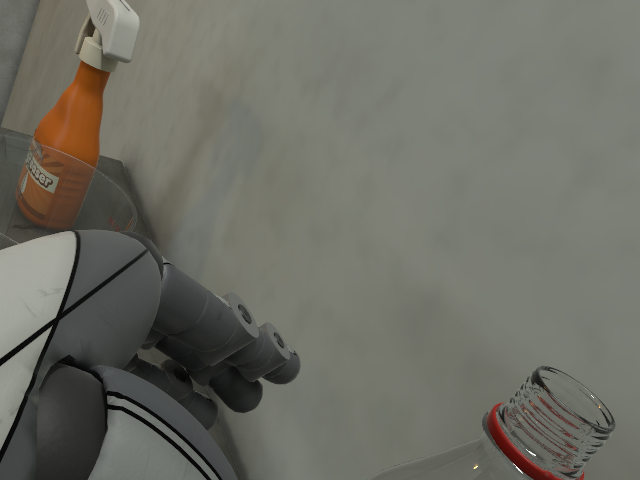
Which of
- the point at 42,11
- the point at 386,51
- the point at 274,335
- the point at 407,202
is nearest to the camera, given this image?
the point at 274,335

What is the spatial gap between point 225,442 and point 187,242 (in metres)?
0.219

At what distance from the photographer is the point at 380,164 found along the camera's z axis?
0.376 metres

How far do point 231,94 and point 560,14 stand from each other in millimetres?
354

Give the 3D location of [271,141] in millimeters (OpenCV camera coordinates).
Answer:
(-41, -84, 494)

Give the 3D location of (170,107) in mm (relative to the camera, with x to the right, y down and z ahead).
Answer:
(-181, -160, 705)

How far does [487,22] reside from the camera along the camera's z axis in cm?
32.8

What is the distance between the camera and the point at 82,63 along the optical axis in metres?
0.528

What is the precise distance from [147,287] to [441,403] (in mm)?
220

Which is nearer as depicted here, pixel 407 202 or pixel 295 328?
pixel 407 202

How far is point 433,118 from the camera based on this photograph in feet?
1.137

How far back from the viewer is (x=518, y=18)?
1.020 feet

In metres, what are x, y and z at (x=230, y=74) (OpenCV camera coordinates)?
(-0.090, -0.167, 0.587)

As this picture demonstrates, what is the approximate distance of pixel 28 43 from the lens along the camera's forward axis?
1833 mm

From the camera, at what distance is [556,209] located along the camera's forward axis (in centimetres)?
27.1

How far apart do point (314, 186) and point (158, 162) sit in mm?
334

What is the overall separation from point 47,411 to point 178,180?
1.909ft

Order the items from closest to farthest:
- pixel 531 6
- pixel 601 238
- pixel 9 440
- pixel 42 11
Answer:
pixel 9 440 → pixel 601 238 → pixel 531 6 → pixel 42 11

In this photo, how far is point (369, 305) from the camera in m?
0.358

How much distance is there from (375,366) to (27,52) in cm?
186.3

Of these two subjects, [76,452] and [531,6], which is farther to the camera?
[531,6]

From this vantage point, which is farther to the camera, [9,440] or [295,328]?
[295,328]

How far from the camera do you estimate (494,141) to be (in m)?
0.307
